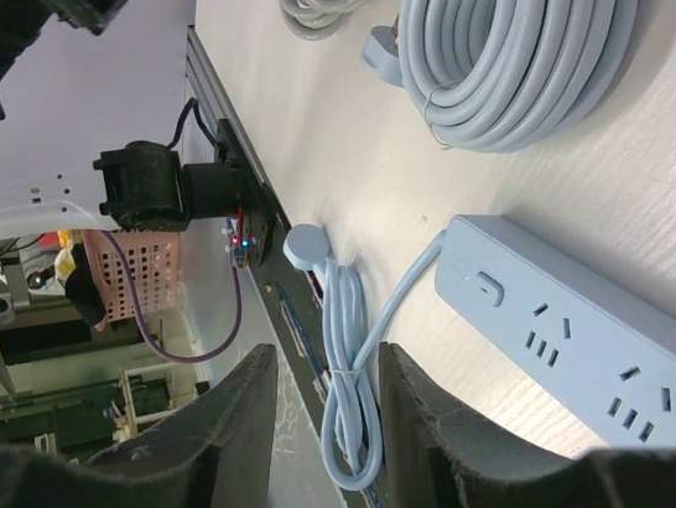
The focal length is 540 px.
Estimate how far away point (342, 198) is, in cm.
41.2
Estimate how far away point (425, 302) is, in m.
0.33
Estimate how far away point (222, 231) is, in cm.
73.6
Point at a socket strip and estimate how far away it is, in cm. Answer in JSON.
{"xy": [656, 388], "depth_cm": 17.1}
